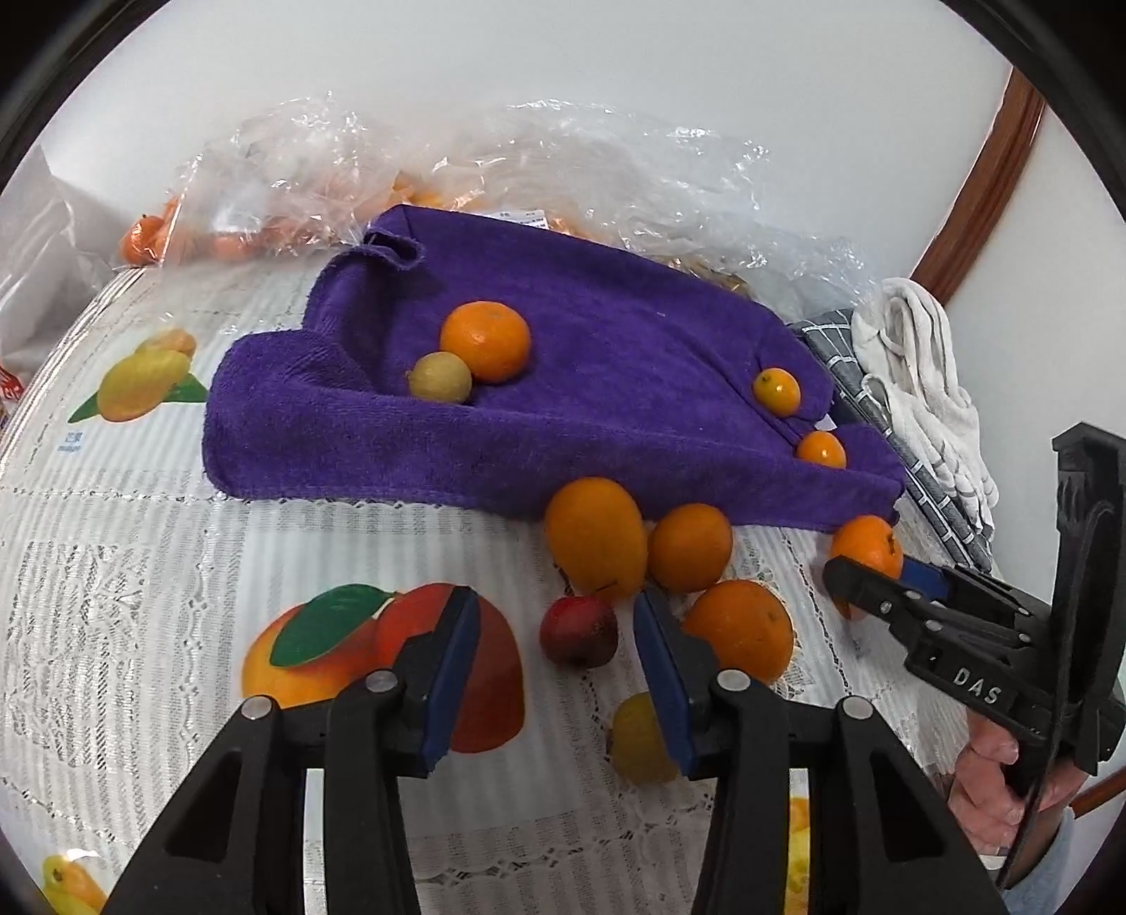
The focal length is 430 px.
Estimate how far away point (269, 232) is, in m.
0.192
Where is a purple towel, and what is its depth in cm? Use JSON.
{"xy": [635, 386], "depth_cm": 22.6}
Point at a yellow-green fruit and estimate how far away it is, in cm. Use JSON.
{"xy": [639, 757], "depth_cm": 10.1}
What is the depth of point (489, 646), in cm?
12.2
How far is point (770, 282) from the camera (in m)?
0.371
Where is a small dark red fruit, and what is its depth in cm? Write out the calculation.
Location: (580, 627)
Opposite edges: (540, 632), (618, 632)
Size in the image = 618 − 540 = 78 px
True size ≈ 2.3 cm
Depth = focal length × true size / size in the image = 430 × 2.3 / 78 = 12.7 cm
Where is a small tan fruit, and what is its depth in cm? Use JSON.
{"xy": [440, 376], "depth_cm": 15.5}
